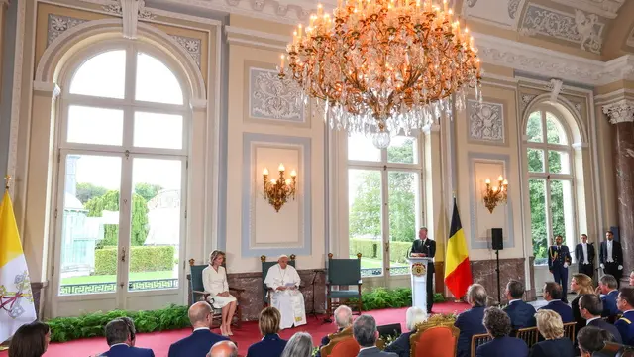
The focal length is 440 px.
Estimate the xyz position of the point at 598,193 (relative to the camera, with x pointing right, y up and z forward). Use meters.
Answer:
(6.43, -0.35, 10.10)

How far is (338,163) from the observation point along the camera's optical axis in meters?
7.46

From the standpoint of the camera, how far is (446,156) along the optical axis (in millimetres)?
8438

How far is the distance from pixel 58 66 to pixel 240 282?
3.96m

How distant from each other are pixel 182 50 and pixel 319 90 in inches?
116

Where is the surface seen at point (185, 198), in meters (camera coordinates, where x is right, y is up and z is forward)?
(-2.01, -0.31, 6.80)

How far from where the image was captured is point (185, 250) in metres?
6.70

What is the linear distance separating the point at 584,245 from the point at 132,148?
896cm

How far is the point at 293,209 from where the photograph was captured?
6.99 metres

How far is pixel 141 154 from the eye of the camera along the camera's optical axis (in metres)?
6.64

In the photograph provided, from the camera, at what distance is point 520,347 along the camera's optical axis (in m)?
2.78

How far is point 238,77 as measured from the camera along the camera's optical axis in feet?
22.6

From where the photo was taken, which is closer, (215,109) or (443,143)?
(215,109)

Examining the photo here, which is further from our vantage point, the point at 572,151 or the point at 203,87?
the point at 572,151

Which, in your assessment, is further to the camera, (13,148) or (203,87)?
(203,87)

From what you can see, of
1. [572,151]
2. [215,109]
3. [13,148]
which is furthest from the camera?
[572,151]

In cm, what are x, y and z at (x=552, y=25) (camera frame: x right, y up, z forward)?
(514, 334, 968)

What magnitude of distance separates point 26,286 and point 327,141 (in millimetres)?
4619

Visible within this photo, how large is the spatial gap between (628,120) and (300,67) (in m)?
8.94

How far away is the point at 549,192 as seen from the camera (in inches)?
387

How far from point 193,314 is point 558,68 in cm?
981

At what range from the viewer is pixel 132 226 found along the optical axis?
21.3ft

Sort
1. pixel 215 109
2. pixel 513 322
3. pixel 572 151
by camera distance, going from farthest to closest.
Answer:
1. pixel 572 151
2. pixel 215 109
3. pixel 513 322
